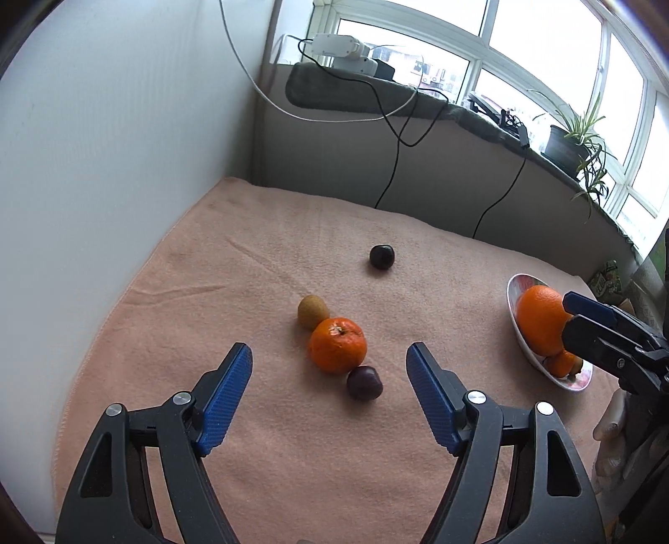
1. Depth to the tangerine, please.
Relative to the camera, the tangerine sits at a depth of 16.3cm.
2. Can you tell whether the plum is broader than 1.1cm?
yes
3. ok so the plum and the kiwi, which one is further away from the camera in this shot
Checking the plum against the kiwi, the farther from the camera turns out to be the kiwi.
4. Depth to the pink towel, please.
The pink towel is at a depth of 24.1cm.
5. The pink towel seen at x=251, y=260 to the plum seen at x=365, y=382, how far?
The estimated distance from the plum to the pink towel is 15.5cm.
